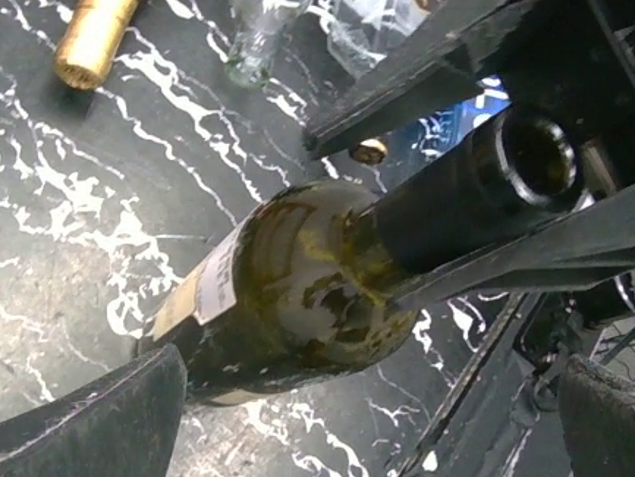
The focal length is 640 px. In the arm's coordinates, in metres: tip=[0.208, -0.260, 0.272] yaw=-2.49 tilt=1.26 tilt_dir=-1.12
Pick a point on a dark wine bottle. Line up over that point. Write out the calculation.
Dark wine bottle: at (100, 30)
Spot straight below the gripper: (126, 436)
Error right in the image ≈ -0.051 m
Error up in the image ≈ 0.220 m
Image right, in the arm's axes = (cos(yaw), sin(yaw)) = (cos(-2.49), sin(-2.49)) = (-0.795, -0.606)
Image up, in the arm's axes = (-sin(yaw), cos(yaw)) = (0.606, -0.795)
Move = error right * image right + error up * image up = -0.051 * (-0.795, -0.606) + 0.220 * (0.606, -0.795) = (0.174, -0.144) m
Target = tip + move = (0.208, -0.260) + (0.174, -0.144) = (0.382, -0.404) m
Distance to move = sqrt(0.174^2 + (-0.144)^2) = 0.226 m
Already lined up (within 0.02 m)? 0.226 >= 0.02, so no
